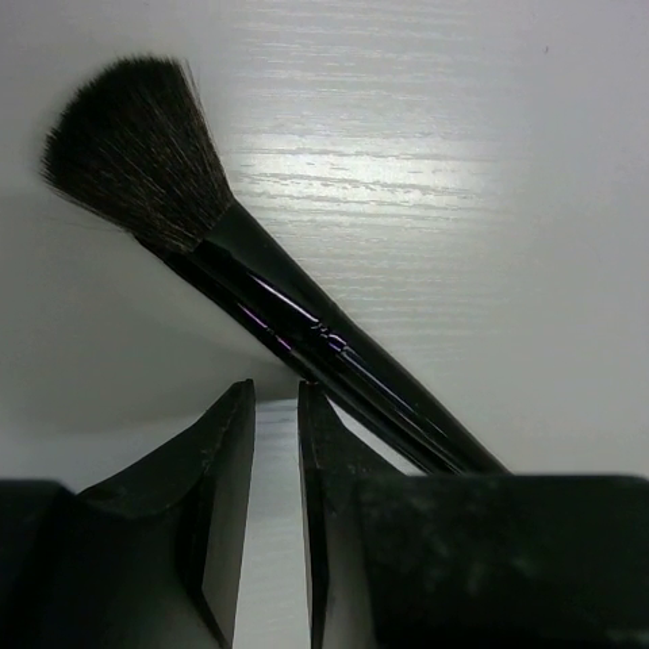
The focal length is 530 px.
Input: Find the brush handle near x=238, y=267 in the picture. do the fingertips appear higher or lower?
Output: The fingertips are lower in the picture.
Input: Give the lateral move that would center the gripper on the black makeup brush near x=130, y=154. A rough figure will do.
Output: Estimate: 0.03m to the left.
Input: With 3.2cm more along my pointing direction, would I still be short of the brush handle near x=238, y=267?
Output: no
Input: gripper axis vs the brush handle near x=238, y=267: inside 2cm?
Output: no
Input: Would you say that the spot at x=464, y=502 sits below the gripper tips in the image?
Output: Yes.
